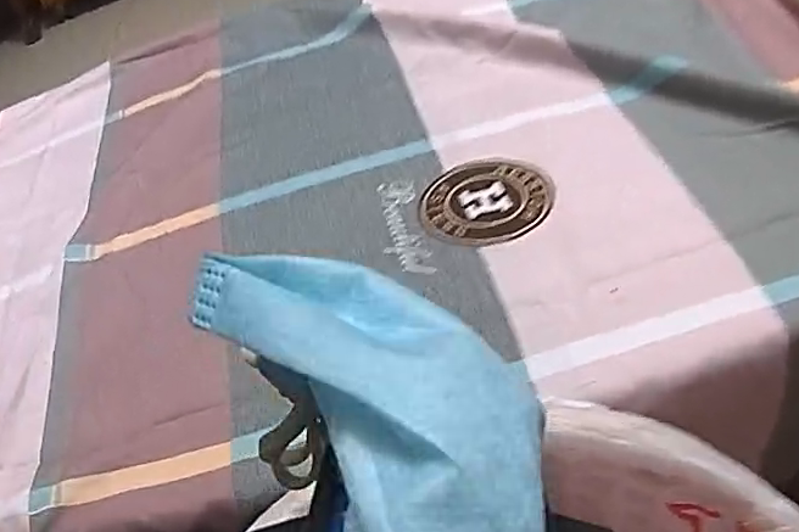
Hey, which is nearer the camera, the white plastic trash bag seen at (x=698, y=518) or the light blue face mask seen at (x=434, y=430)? Out of the white plastic trash bag seen at (x=698, y=518) and the light blue face mask seen at (x=434, y=430), closest to the camera is the light blue face mask.
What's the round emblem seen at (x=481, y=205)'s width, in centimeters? To grasp the round emblem seen at (x=481, y=205), the gripper must open about 8.2 centimeters.
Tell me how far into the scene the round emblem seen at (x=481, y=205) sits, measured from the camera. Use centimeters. Looking through the camera, the round emblem seen at (x=481, y=205) is about 46.0 centimeters away.
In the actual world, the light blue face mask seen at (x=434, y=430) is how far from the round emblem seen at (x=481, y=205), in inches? The round emblem seen at (x=481, y=205) lies at a distance from the light blue face mask seen at (x=434, y=430) of about 14.7 inches.
